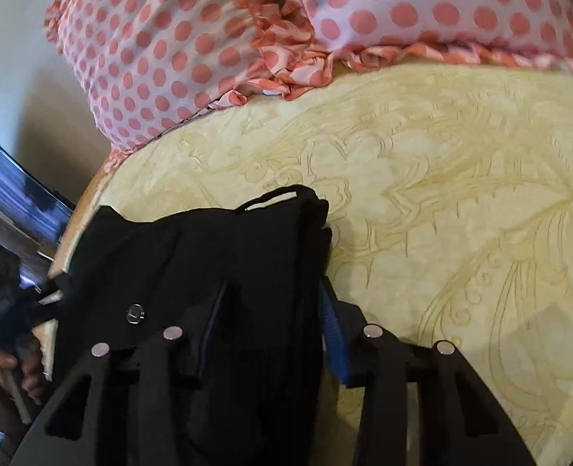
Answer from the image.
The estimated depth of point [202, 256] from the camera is 160 millimeters.
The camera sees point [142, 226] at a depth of 206 millimeters.
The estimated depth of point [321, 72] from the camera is 222 millimeters.
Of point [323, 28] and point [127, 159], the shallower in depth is point [323, 28].
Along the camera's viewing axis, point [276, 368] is 99 millimeters out.
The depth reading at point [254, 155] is 214 millimeters.
